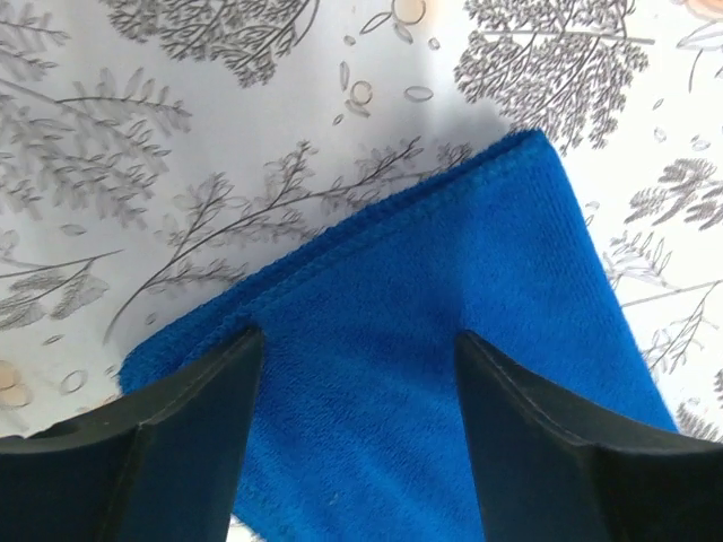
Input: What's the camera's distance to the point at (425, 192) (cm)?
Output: 14.5 cm
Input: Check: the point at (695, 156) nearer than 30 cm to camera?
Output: Yes
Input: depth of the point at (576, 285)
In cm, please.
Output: 15.8 cm
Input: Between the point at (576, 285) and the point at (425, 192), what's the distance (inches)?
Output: 2.4 in
